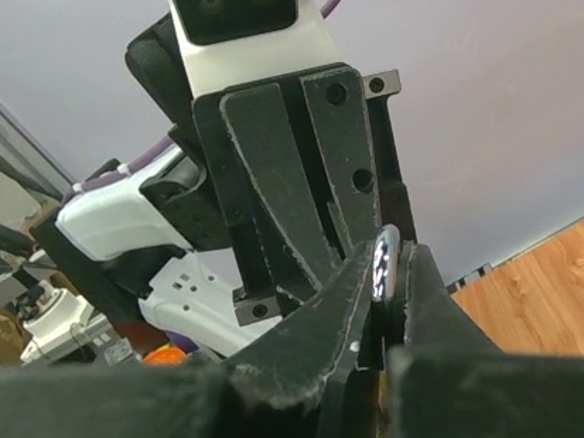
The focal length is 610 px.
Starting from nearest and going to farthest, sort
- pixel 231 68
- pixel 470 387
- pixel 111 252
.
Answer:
1. pixel 470 387
2. pixel 231 68
3. pixel 111 252

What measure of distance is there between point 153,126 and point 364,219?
590mm

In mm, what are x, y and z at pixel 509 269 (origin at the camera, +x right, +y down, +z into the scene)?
(270, 63, 724)

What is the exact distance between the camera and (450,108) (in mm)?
725

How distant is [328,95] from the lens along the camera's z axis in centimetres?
21.2

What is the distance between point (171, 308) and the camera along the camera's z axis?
1.816 feet

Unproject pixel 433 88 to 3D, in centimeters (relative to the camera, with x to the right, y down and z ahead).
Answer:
(17.1, -15.9, 71.3)

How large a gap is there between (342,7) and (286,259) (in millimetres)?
514

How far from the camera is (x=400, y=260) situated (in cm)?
12.5

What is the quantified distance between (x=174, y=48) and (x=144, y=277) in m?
0.318

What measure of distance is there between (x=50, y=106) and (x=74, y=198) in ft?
0.876

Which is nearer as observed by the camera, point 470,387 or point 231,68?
point 470,387

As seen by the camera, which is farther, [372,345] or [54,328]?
[54,328]

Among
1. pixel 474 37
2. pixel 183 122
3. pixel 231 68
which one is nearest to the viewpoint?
pixel 231 68

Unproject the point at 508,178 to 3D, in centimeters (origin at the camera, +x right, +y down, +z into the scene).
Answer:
(28.5, -5.2, 76.5)

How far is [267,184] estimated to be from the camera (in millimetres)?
210

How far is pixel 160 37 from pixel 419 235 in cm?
58.3

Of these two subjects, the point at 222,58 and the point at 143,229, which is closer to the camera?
the point at 222,58

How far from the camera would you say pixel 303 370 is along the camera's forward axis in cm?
7.5

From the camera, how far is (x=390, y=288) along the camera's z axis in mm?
110

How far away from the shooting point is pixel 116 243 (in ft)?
1.687

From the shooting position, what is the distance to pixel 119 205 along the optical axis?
1.528ft

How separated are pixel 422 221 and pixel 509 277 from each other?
14.4 centimetres
